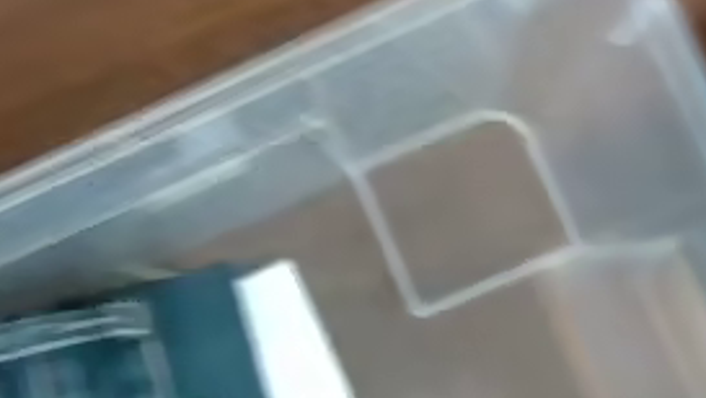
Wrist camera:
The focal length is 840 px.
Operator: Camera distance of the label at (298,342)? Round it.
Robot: Roughly 36 cm.
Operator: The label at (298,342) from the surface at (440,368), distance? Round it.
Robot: Roughly 6 cm.
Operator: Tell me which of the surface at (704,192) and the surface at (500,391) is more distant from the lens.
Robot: The surface at (500,391).
